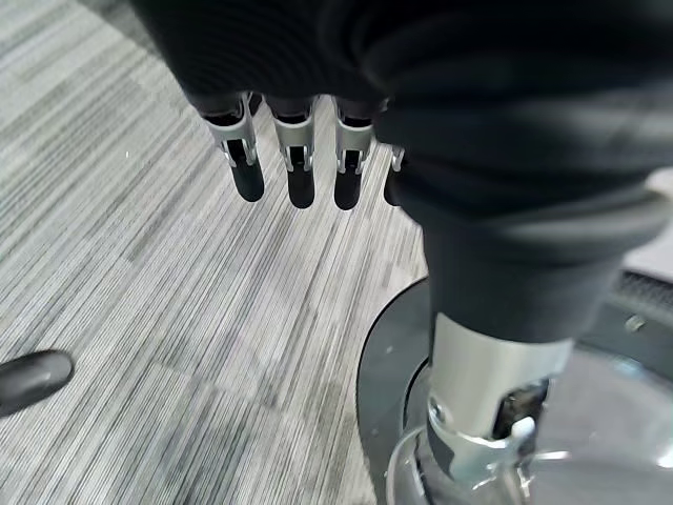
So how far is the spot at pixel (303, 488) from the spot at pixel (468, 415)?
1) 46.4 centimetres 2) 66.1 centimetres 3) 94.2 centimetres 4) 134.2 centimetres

2

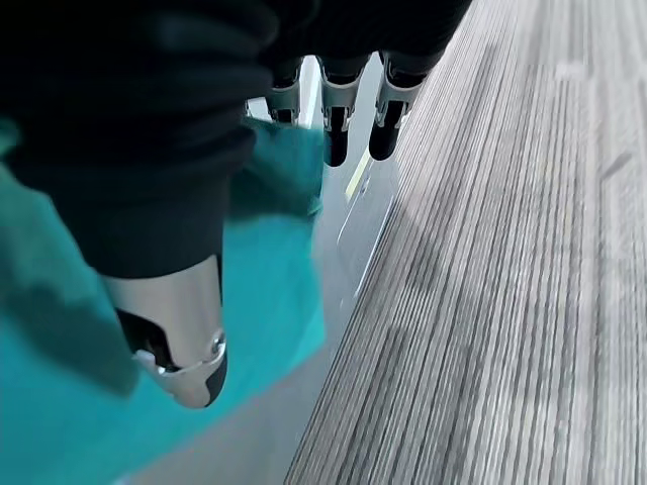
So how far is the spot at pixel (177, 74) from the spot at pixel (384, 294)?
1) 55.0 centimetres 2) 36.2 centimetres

2

